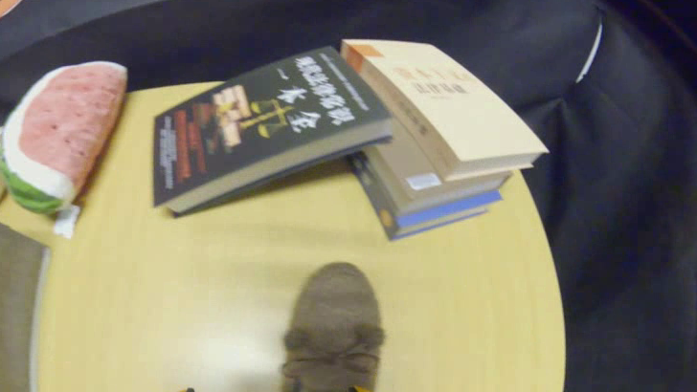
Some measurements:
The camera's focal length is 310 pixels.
the brown suede moccasin at (327, 359) to the spot at (348, 350) dist: 17 millimeters
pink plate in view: N
pale wood-grain bench pixel: (193, 294)
